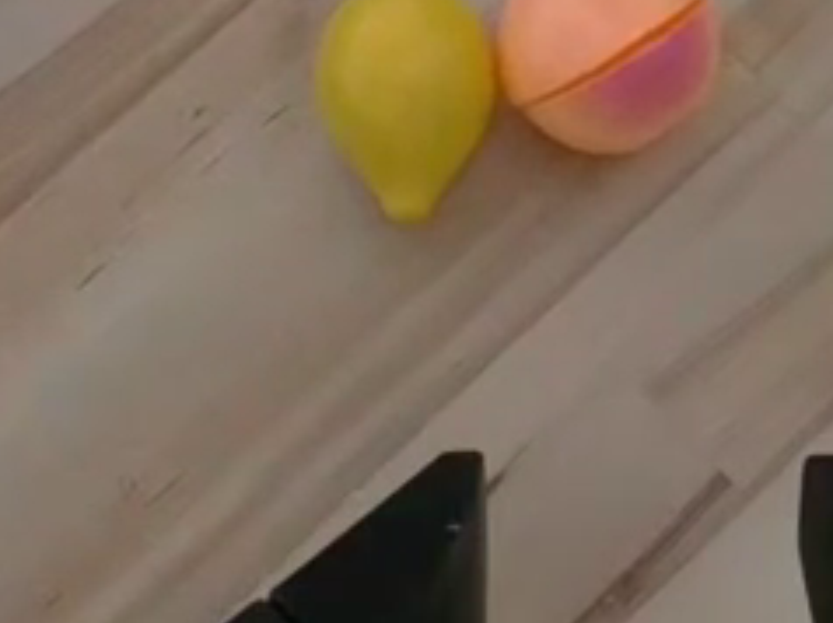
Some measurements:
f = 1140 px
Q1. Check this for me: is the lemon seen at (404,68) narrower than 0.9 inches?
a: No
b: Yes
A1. a: No

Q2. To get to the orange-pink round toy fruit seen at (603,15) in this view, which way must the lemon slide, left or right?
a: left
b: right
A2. b: right

